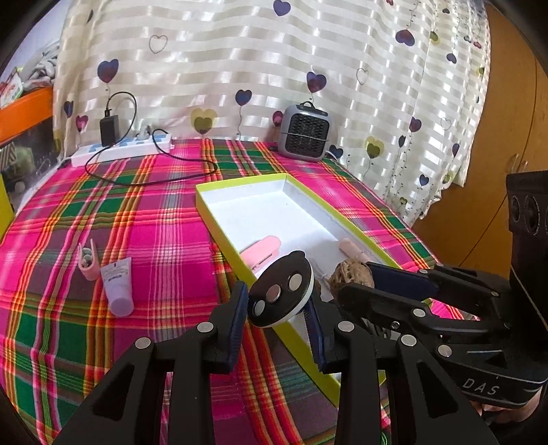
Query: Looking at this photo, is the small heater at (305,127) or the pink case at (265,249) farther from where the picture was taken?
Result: the small heater
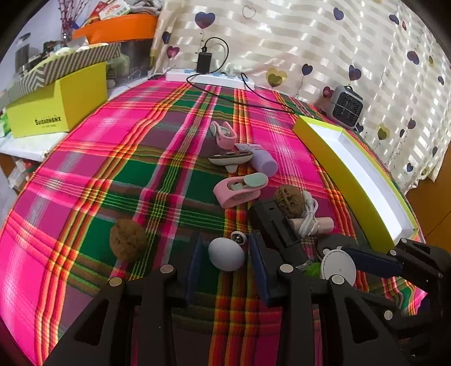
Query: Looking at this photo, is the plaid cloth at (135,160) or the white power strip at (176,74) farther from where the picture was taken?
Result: the white power strip
